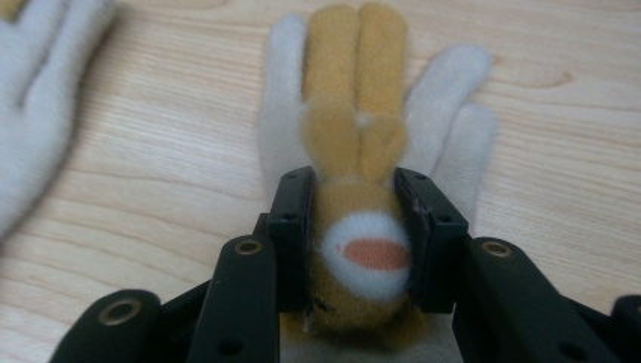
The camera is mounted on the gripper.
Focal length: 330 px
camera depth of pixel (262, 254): 6.5 cm
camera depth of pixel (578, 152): 13.7 cm
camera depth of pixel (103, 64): 14.0 cm
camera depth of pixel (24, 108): 12.6 cm
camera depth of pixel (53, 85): 12.5 cm
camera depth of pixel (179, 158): 12.5 cm
